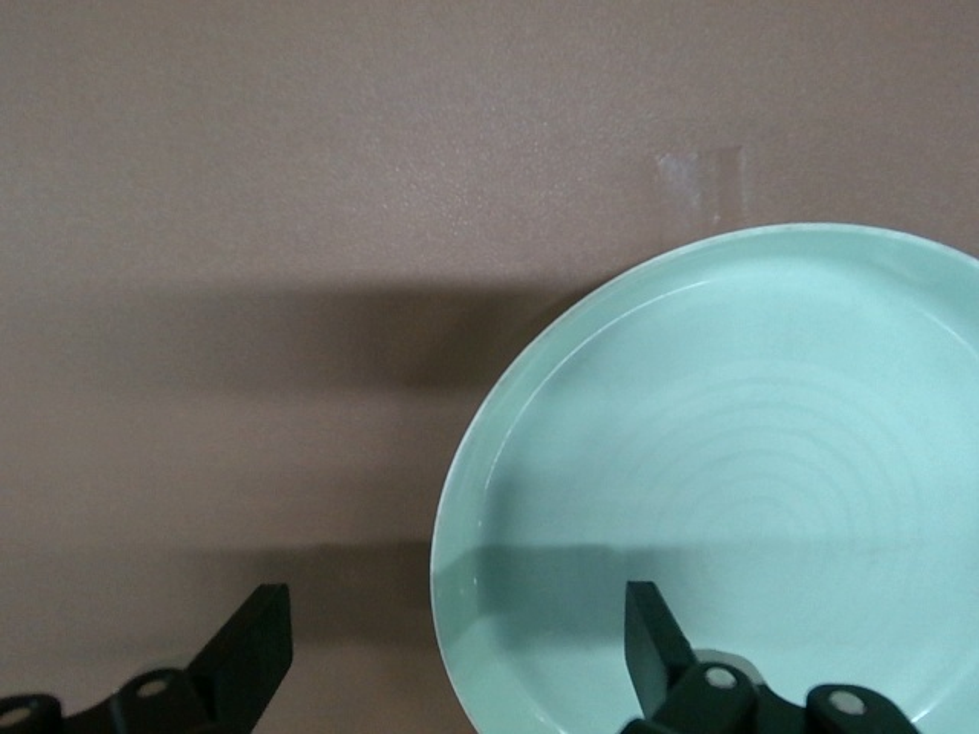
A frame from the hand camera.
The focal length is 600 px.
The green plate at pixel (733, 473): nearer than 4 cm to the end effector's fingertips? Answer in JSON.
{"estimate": false}
